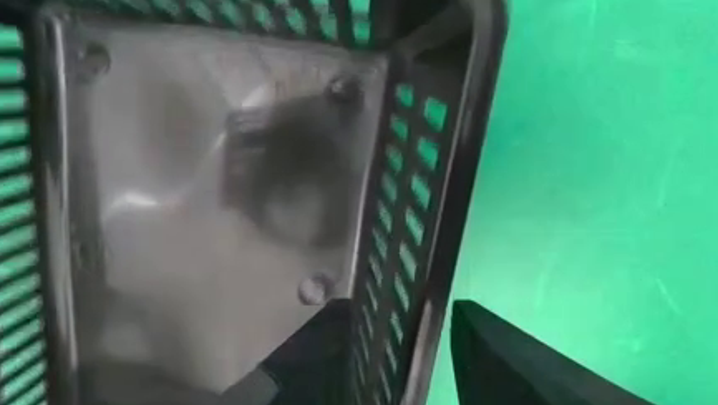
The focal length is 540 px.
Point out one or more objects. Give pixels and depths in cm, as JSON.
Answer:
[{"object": "side wall", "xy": [402, 249], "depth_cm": 11.0}]

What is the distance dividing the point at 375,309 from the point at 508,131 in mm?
52

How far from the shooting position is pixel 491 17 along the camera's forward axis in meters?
0.084

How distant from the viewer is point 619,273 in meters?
0.136

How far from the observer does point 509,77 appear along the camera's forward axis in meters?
0.126

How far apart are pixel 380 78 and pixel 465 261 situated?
0.050 meters

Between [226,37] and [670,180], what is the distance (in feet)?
0.373

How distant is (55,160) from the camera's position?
144 mm

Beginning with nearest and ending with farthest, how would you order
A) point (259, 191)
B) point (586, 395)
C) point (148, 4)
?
point (586, 395) < point (148, 4) < point (259, 191)

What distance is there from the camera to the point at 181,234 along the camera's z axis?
0.491ft

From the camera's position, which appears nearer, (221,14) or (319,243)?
(221,14)

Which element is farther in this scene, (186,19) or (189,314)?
(189,314)

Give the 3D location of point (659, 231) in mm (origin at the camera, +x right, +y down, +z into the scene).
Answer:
(75, 7, 134)

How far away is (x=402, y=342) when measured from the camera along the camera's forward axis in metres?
0.104

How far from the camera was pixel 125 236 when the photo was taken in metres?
0.150

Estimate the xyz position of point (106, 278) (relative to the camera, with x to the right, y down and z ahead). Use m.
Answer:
(-0.073, 0.022, 0.154)

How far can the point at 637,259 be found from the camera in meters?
0.135
